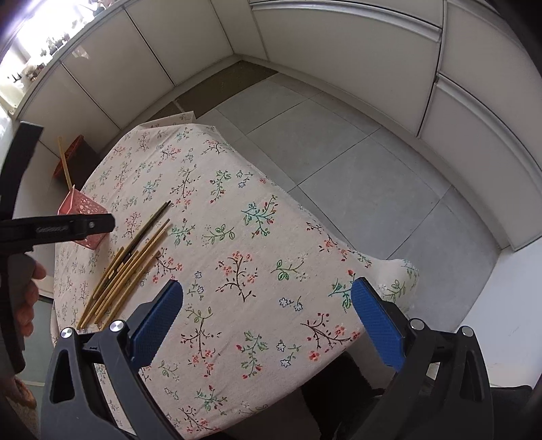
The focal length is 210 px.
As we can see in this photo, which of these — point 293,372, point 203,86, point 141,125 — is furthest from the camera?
point 203,86

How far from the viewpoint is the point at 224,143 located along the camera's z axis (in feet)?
1.185

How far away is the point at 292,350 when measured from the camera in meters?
0.180

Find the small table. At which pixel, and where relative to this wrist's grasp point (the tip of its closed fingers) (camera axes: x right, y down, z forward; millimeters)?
(236,237), offset (-37, -21, 115)

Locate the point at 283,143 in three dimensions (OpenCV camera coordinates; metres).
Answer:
(0.052, -0.257, 0.635)

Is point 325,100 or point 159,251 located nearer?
point 159,251

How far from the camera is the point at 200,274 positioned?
0.777ft

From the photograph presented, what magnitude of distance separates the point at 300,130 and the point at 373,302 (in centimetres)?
66.0

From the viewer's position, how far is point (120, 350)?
49mm

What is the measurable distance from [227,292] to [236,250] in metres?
0.049

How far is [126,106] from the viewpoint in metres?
0.832

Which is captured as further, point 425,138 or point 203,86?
point 203,86

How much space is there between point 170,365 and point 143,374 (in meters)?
0.066

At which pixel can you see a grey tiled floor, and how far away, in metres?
(356, 152), 0.554 metres

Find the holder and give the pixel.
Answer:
(81,210)

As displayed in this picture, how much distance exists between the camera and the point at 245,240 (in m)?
0.239

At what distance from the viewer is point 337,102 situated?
0.659 meters

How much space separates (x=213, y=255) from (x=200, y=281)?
0.116 ft

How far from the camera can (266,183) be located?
27.1 cm

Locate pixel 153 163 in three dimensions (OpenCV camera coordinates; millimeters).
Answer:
(-224, -120, 357)
